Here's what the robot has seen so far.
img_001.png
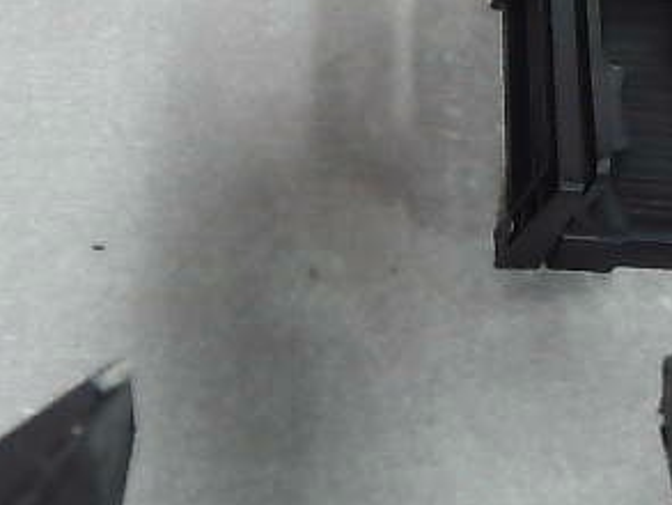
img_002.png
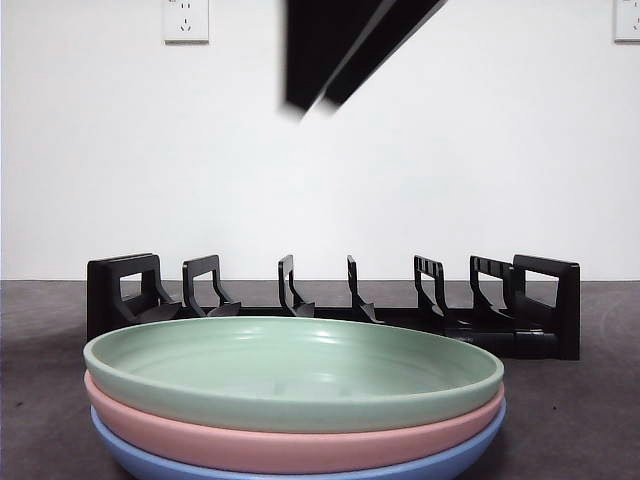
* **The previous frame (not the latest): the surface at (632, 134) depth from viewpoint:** 38.9cm.
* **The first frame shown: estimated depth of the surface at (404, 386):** 35.8cm.
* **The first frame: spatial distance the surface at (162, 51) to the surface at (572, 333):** 18.2cm.
